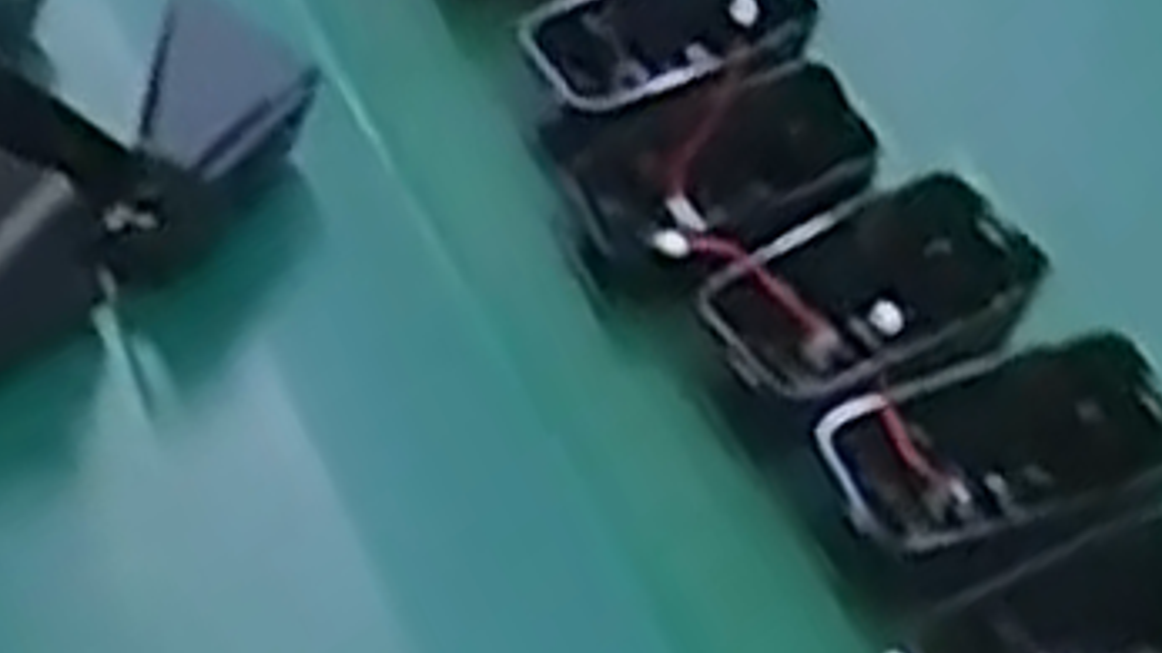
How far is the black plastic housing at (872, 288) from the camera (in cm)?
52.5
